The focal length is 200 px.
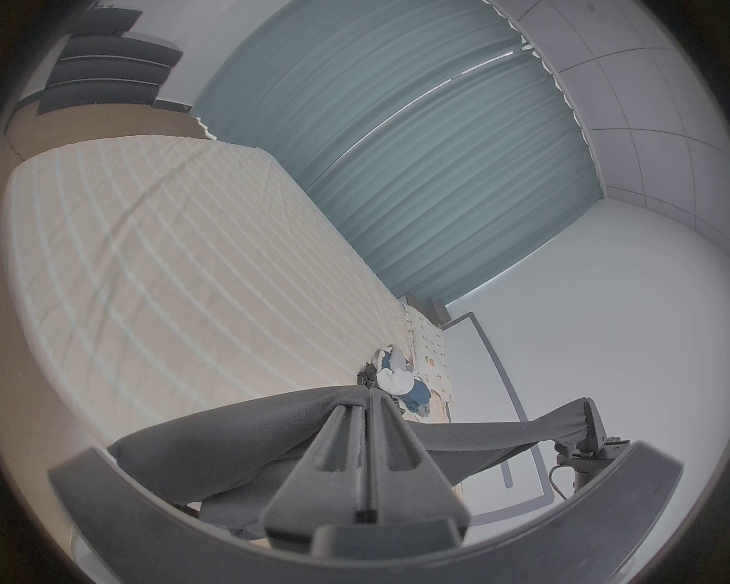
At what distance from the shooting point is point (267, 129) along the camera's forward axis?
1276 millimetres

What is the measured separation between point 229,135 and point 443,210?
2055mm

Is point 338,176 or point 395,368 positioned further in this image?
point 338,176

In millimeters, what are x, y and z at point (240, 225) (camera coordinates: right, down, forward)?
(-416, -225, 582)

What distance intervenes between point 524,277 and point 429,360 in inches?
47.45

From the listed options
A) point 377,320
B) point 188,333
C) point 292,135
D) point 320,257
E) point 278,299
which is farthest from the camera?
point 292,135

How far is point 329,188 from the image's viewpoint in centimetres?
151.3

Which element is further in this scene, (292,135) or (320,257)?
(292,135)

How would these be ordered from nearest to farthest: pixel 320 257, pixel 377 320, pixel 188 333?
pixel 188 333, pixel 320 257, pixel 377 320

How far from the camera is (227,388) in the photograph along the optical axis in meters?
0.318

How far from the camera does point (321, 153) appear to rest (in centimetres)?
137.0

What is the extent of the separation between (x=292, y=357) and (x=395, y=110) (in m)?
1.740

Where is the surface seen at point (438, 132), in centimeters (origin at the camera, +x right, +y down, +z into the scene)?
(57.5, -123.0, 120.8)

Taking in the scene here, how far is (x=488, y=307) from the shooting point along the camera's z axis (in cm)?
153.8

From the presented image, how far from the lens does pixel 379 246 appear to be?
5.671 feet

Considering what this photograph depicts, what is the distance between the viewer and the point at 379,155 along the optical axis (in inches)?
53.28

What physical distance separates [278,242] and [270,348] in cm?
43.0

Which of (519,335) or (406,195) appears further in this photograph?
(406,195)

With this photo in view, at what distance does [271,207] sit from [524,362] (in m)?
1.645

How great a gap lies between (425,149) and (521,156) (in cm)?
85.7

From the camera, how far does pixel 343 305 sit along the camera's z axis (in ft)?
2.844

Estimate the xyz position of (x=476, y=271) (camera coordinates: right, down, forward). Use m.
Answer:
(1.090, -0.200, 1.758)

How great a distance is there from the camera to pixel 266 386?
39.1cm
